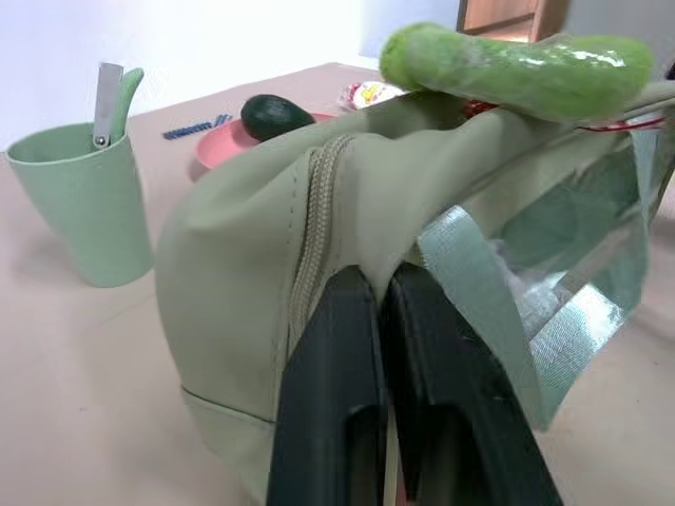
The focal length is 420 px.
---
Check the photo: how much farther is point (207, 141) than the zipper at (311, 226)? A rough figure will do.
Approximately 38 cm.

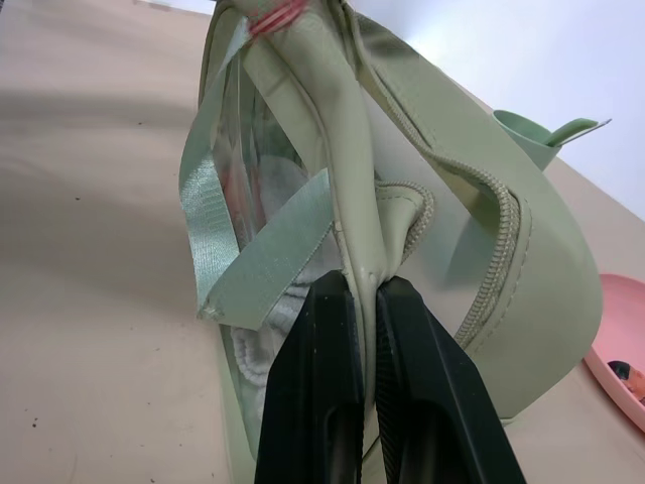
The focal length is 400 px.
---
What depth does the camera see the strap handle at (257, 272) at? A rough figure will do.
Approximately 12 cm.

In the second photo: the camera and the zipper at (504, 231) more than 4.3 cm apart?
Yes.

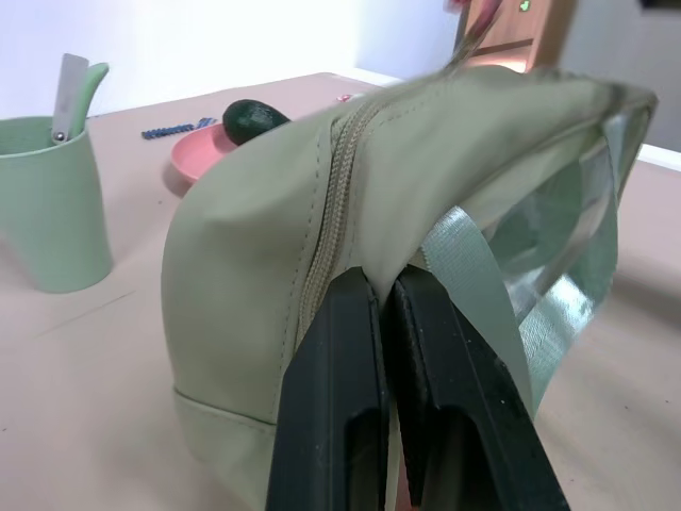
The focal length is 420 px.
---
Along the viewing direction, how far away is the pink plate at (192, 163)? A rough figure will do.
Approximately 46 cm.

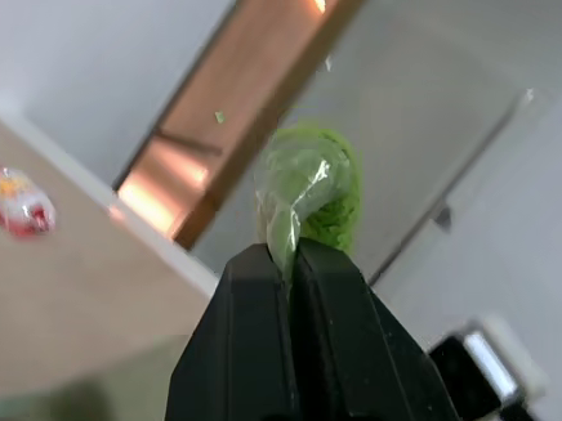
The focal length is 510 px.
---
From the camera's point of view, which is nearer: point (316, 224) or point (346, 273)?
Point (346, 273).

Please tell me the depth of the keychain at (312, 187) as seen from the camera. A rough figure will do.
Approximately 9 cm.

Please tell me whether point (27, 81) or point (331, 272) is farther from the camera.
Point (27, 81).

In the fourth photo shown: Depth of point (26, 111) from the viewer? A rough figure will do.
Approximately 86 cm.

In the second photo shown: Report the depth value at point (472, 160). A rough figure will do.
Approximately 11 cm.

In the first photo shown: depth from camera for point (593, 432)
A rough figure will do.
Approximately 21 cm.

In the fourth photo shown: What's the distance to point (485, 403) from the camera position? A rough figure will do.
Approximately 25 cm.

